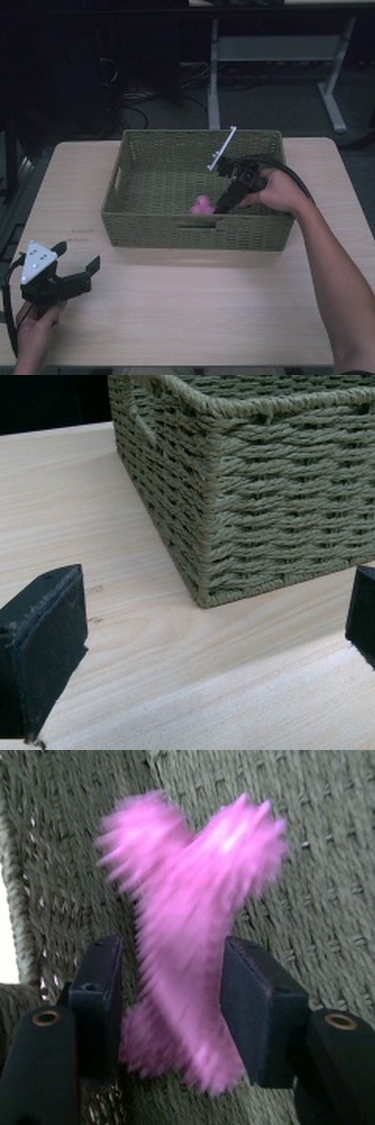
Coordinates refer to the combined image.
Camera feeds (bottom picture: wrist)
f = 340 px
Comparing the surface at column 316, row 821 and the fuzzy pink toy seen at column 191, row 961, the more distant object is the surface at column 316, row 821.
Of the surface at column 202, row 917 and the surface at column 21, row 905, the one with the larger depth is the surface at column 202, row 917.
Looking through the camera, the surface at column 298, row 1003 is about 3 inches away.
The scene depth at the surface at column 298, row 785 is 7 inches.
